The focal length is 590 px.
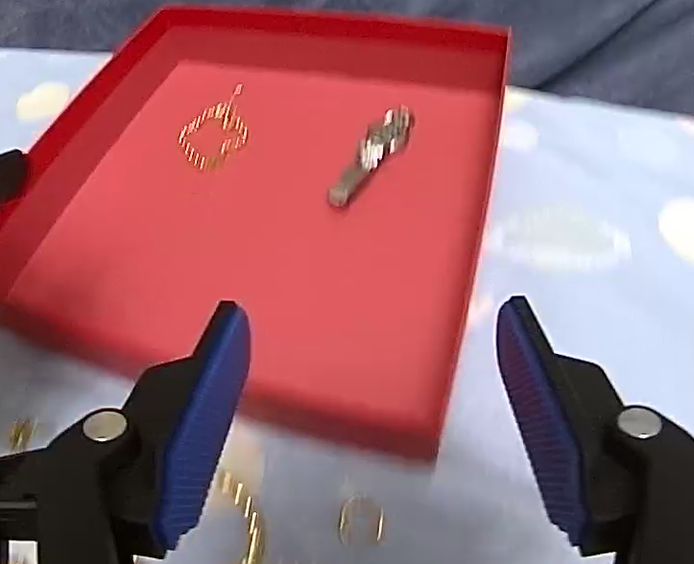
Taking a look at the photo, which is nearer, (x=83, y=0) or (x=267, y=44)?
(x=267, y=44)

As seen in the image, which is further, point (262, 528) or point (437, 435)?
point (262, 528)

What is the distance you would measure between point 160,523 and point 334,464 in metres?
0.167

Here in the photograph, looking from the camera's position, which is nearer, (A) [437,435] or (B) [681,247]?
(A) [437,435]

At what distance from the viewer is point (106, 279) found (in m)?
0.295

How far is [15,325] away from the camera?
0.256m

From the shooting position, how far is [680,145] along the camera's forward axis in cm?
32.0

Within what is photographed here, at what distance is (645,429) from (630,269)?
0.721 ft

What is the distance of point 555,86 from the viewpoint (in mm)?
746

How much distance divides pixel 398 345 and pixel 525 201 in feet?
0.355

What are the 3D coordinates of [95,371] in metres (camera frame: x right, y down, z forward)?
(-0.117, 0.046, 0.259)

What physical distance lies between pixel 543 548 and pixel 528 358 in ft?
0.472

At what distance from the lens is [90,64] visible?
42.1 centimetres

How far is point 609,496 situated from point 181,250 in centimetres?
26.6

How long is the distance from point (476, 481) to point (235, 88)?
0.954ft

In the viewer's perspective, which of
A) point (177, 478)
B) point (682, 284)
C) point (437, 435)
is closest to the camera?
point (177, 478)

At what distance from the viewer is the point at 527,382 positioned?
102mm

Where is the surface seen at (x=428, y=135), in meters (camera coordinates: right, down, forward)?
(0.048, -0.085, 0.336)

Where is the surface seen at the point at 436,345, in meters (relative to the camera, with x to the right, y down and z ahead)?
(0.039, 0.029, 0.259)

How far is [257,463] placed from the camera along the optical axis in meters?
0.235

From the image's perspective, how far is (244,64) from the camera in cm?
38.7

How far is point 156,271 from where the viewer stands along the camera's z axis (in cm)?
29.6

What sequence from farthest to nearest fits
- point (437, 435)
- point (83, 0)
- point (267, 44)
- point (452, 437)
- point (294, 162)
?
point (83, 0) > point (267, 44) > point (294, 162) > point (452, 437) > point (437, 435)
